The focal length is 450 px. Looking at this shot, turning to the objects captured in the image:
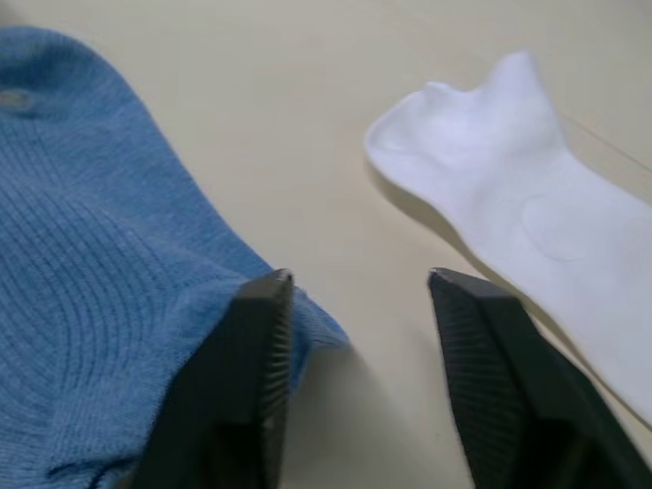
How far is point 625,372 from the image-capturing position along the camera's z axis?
0.482 feet

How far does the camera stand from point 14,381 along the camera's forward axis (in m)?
0.117

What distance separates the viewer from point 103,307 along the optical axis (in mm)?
123

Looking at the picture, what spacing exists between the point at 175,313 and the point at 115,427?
0.030m

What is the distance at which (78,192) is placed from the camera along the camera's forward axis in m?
0.165

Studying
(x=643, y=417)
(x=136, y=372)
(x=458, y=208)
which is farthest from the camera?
(x=458, y=208)

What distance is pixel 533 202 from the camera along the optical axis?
0.592 feet

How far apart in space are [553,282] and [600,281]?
1.8 cm

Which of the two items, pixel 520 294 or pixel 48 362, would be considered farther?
pixel 520 294

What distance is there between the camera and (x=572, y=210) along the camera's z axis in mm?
181

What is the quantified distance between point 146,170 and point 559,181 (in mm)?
172

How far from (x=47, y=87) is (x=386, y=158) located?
15.6 centimetres

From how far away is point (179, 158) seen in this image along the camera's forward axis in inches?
7.37

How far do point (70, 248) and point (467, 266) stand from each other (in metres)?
0.134

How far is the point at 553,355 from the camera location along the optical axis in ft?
0.214

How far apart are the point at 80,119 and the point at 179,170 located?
0.184ft

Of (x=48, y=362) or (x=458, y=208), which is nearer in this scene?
(x=48, y=362)

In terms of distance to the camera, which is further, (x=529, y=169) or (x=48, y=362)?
(x=529, y=169)

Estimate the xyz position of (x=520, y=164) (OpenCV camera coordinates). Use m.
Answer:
(0.083, -0.034, 0.189)

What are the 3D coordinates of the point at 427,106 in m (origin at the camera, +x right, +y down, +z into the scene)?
(0.049, -0.067, 0.215)

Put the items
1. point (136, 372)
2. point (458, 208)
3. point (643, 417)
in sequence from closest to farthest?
point (136, 372), point (643, 417), point (458, 208)

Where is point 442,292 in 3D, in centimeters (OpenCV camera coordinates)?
(2.4, 1.0, 9.2)

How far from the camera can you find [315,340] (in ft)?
0.445
